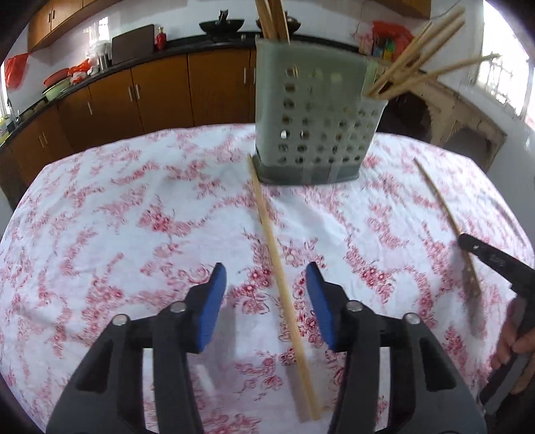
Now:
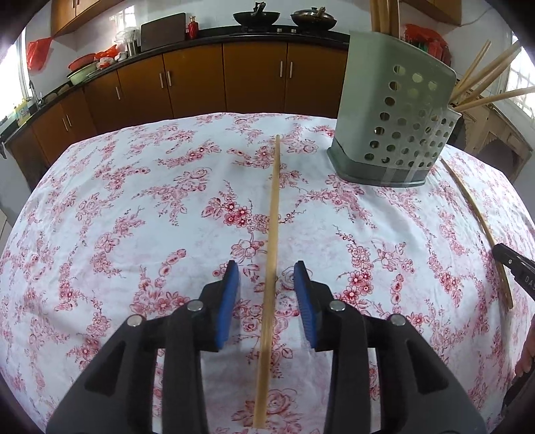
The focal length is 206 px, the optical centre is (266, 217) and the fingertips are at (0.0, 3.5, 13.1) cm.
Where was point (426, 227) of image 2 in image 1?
[349, 222]
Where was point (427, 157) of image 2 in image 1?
[351, 151]
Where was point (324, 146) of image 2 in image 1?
[251, 153]
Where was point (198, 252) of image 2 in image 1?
[131, 254]
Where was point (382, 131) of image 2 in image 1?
[287, 133]
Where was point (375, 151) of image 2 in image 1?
[285, 152]
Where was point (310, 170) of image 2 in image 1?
[230, 178]
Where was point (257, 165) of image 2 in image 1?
[186, 177]
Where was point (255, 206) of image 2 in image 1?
[177, 214]
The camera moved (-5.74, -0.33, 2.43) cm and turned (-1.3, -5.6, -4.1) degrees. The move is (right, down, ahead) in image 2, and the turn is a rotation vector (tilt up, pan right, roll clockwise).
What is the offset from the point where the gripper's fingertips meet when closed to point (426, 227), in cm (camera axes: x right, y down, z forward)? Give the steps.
Match in image 1: (349, 222)
Lens distortion: too large to triangulate
Depth ≈ 15.5 cm
Right of the camera ≈ 15.5 cm
Down from the camera ≈ 1.0 cm
Offset = (right, down, depth) − fingertips = (15.5, 1.0, 15.5) − (0.0, 3.5, 13.1) = (15.5, -2.5, 2.4) cm
Is that point where the fingertips would close? no
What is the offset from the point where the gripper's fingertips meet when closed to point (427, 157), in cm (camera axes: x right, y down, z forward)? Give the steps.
Match in image 1: (351, 151)
Lens distortion: too large to triangulate
Depth ≈ 16.3 cm
Right of the camera ≈ 17.2 cm
Down from the camera ≈ -6.5 cm
Offset = (right, down, depth) − fingertips = (17.2, -6.5, 16.3) − (0.0, 3.5, 13.1) = (17.2, -10.0, 3.2) cm
Is that point where the fingertips would close? no
